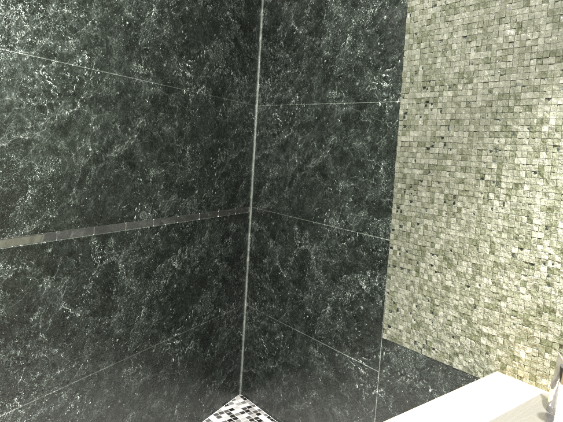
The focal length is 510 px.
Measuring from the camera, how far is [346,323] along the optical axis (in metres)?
2.21

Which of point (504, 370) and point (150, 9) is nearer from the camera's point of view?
point (504, 370)

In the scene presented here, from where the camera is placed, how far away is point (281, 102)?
2575 millimetres

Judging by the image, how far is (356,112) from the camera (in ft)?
6.98

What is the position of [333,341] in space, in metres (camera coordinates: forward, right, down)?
(2.28, 0.24, 0.59)

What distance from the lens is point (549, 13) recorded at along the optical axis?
1422 mm

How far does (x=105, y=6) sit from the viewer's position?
184 cm

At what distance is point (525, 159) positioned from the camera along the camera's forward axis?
150 centimetres

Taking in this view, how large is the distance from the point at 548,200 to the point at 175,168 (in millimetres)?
1504

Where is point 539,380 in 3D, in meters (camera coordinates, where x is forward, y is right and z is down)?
(1.47, 0.79, 0.53)

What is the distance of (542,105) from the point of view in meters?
1.45

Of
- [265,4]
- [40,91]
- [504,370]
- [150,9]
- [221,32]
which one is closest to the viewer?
[504,370]

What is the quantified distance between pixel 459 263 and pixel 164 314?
4.26 ft

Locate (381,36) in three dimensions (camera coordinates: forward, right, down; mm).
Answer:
(2001, 401, -706)

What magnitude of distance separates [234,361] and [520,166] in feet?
6.39

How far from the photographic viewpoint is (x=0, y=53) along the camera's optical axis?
5.11 feet

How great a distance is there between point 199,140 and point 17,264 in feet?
3.11

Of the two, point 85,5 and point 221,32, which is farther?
point 221,32

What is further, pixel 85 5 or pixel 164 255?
pixel 164 255

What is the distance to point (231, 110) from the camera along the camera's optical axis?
8.42 feet

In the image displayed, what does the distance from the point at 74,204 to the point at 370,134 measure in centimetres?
112

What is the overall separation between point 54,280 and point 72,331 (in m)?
0.21

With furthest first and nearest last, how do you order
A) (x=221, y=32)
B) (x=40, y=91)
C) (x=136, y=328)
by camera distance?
(x=221, y=32), (x=136, y=328), (x=40, y=91)
